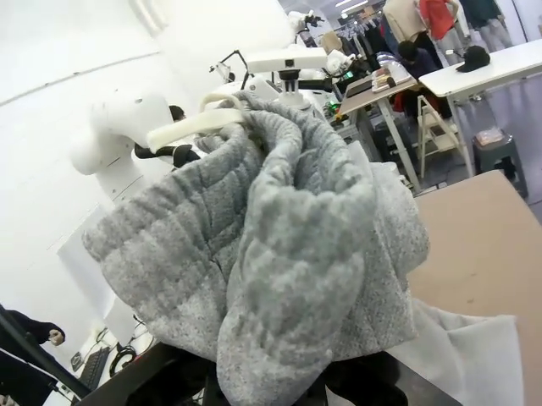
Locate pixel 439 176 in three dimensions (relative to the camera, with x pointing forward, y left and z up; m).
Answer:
(2.360, -1.445, 0.306)

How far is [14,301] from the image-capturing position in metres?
1.752

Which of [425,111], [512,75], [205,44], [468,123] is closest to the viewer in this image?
[512,75]

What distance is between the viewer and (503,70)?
115.4 cm

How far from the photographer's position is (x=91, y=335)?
1248 millimetres

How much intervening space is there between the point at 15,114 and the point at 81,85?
0.905m

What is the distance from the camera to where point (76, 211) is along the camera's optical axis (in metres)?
2.461

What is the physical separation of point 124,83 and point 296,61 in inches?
149.46

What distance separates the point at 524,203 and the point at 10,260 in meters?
2.966

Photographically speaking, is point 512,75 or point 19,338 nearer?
point 19,338

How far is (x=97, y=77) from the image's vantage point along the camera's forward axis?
9.650 feet

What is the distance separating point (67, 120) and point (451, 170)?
11.989 ft

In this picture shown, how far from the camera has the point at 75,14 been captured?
2.691 metres

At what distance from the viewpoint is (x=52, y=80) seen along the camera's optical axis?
2420 mm

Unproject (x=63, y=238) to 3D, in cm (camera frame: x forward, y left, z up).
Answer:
(229.2, 182.9, -23.1)

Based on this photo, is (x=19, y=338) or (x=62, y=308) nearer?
(x=19, y=338)

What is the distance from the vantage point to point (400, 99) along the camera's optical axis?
3.230 m
